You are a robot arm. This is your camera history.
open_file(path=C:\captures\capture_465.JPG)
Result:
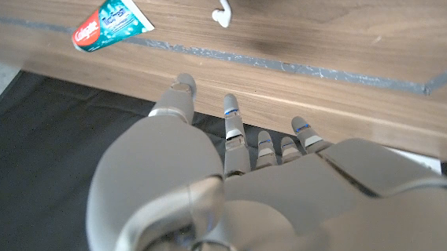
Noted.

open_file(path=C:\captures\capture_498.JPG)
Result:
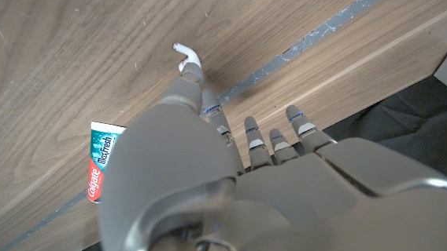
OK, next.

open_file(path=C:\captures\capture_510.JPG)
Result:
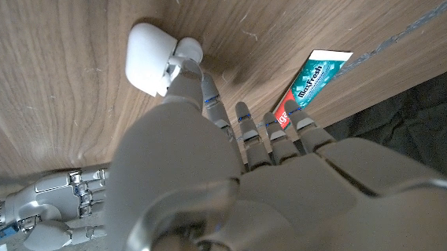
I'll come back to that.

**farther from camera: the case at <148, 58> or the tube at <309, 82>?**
Between the case at <148, 58> and the tube at <309, 82>, the more distant from the lens is the tube.

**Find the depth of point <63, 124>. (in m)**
The estimated depth of point <63, 124> from the camera is 0.217 metres.

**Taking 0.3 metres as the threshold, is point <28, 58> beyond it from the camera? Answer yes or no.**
no

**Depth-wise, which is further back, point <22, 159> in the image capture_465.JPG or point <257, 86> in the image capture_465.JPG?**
Of the two, point <22, 159> in the image capture_465.JPG and point <257, 86> in the image capture_465.JPG, the farther is point <22, 159> in the image capture_465.JPG.

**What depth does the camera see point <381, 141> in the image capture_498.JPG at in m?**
The camera sees point <381, 141> in the image capture_498.JPG at a depth of 0.372 metres.

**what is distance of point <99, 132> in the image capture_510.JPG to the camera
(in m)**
The depth of point <99, 132> in the image capture_510.JPG is 0.253 metres.

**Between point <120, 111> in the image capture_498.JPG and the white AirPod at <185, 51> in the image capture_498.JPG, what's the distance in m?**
The segment joining point <120, 111> in the image capture_498.JPG and the white AirPod at <185, 51> in the image capture_498.JPG has a length of 0.109 metres.

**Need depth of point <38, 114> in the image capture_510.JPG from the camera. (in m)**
The range from the camera to point <38, 114> in the image capture_510.JPG is 0.192 metres.

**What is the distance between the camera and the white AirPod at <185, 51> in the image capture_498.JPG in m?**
Seen from the camera, the white AirPod at <185, 51> in the image capture_498.JPG lies at a depth of 0.172 metres.

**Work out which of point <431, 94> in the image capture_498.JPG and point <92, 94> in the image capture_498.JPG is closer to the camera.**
Of point <431, 94> in the image capture_498.JPG and point <92, 94> in the image capture_498.JPG, the one in front from the camera's view is point <92, 94> in the image capture_498.JPG.

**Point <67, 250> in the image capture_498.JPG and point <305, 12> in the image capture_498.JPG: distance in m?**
distance from point <67, 250> in the image capture_498.JPG to point <305, 12> in the image capture_498.JPG is roughly 0.955 metres

